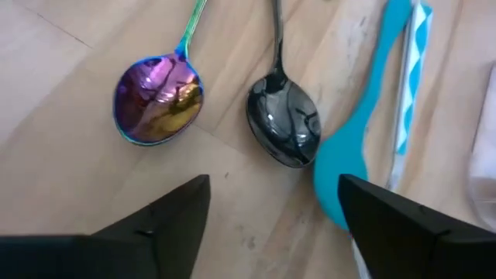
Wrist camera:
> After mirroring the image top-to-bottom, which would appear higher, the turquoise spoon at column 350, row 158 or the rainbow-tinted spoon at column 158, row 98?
The turquoise spoon.
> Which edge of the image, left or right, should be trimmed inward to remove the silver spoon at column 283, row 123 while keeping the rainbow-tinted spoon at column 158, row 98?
Right.
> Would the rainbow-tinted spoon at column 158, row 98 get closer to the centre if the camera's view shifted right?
No.
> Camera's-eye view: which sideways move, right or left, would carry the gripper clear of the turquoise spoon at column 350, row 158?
Left.
